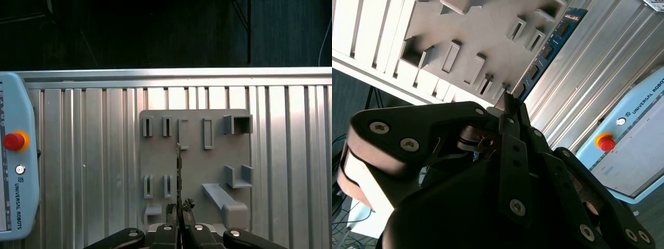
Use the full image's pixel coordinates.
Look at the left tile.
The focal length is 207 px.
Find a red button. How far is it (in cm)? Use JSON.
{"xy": [13, 140], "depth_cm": 33.4}
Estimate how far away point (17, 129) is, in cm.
35.1
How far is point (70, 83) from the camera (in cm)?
39.1
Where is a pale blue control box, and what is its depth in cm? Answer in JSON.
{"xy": [21, 104], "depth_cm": 35.2}
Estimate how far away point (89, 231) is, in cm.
38.6
